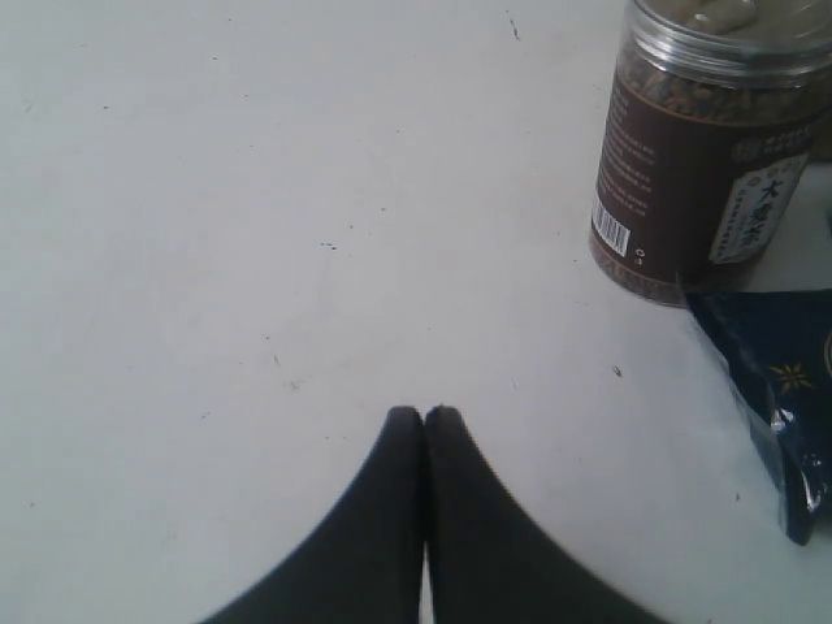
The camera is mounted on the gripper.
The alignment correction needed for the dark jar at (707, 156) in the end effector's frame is 3.8 in to the right and 1.4 in up.
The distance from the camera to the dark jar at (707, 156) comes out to 8.5 in.
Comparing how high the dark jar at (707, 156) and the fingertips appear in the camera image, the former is higher.
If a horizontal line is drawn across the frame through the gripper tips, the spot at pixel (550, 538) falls below it.
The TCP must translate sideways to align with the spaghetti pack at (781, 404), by 4.7 in to the right.
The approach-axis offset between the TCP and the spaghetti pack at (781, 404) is 3.3 in.
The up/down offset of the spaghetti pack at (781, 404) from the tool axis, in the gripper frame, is 1.6 in down.
